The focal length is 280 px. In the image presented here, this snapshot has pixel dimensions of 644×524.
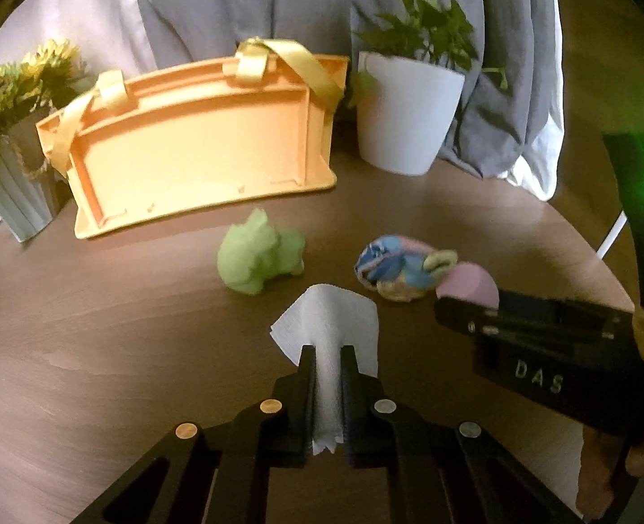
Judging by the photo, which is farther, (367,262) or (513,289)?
(513,289)

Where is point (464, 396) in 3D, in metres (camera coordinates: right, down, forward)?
(0.088, 0.081, 0.138)

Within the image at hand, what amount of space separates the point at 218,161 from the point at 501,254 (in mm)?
292

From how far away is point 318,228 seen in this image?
241 mm

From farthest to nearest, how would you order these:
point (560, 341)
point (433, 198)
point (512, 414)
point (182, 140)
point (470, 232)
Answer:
point (433, 198) → point (470, 232) → point (182, 140) → point (512, 414) → point (560, 341)

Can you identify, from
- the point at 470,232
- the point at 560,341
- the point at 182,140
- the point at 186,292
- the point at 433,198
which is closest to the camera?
the point at 560,341

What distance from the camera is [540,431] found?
0.114 metres

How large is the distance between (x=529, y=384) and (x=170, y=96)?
275 millimetres

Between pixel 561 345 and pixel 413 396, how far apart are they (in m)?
0.093

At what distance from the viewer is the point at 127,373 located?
13.1 cm

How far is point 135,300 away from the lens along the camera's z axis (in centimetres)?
17.1

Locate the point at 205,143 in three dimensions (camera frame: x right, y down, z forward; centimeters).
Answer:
(-10.1, -10.5, 21.1)

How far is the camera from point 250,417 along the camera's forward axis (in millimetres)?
66

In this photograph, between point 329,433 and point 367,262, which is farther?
point 367,262

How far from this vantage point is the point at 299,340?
12.8cm

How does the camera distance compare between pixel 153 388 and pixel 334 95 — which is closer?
pixel 153 388

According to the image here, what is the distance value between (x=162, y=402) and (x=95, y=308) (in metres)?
0.105

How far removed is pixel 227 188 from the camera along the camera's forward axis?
25.1 cm

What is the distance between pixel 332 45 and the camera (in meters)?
0.313

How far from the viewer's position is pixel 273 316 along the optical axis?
0.172m

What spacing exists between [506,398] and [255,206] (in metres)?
0.265

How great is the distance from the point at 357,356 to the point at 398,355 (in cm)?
4.8

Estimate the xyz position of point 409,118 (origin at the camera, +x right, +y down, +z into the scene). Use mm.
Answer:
(101, -170, 283)
